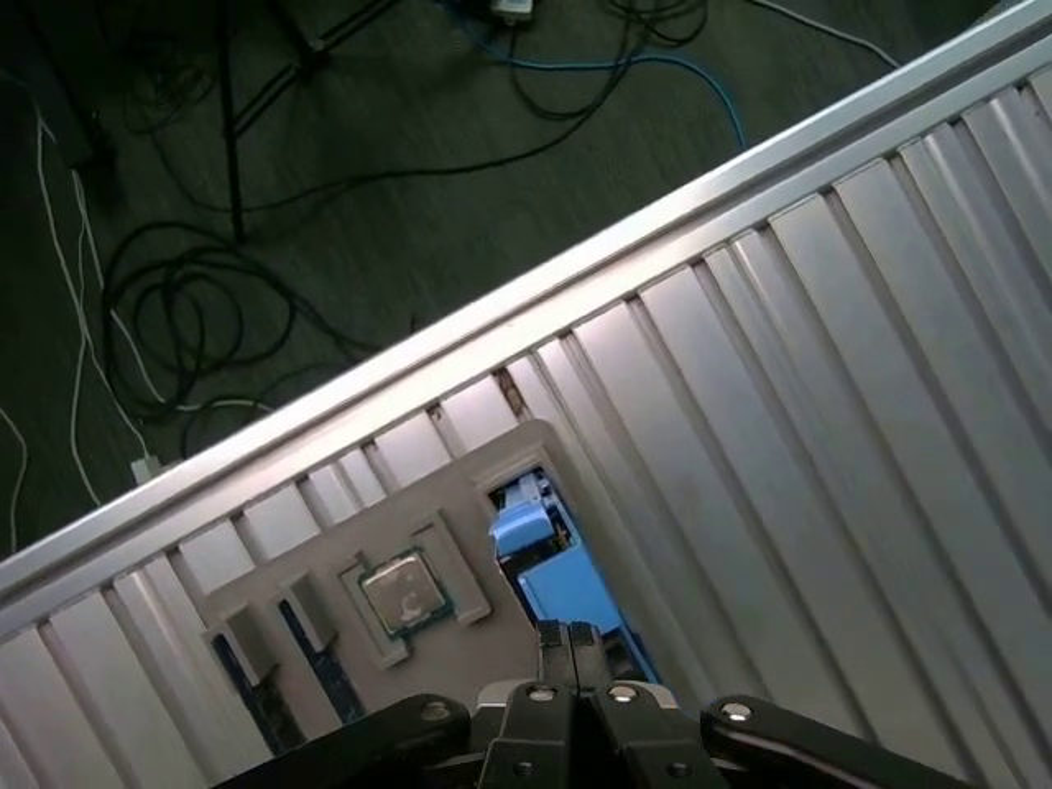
To pick up the processor chip at column 403, row 592, how wide is it across? Use centimetres. -> 3.5
